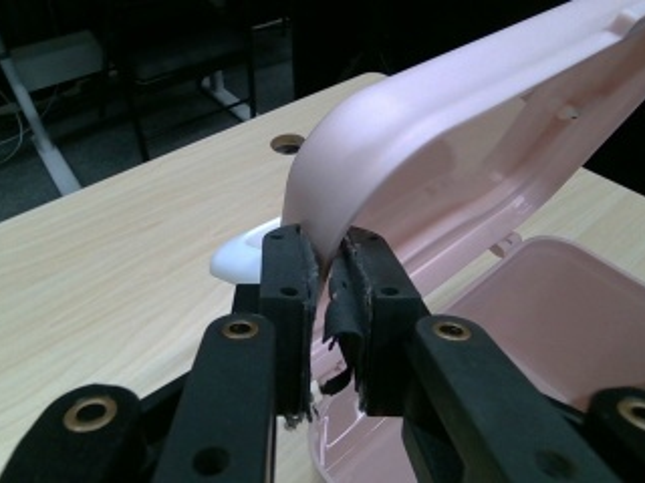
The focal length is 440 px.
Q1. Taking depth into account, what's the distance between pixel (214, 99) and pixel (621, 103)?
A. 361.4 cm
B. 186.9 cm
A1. B. 186.9 cm

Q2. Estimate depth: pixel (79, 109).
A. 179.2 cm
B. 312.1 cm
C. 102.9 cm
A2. A. 179.2 cm

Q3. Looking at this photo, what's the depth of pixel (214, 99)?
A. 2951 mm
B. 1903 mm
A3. B. 1903 mm

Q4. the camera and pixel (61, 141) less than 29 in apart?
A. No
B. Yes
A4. A. No

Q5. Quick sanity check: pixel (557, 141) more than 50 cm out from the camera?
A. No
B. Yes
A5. A. No

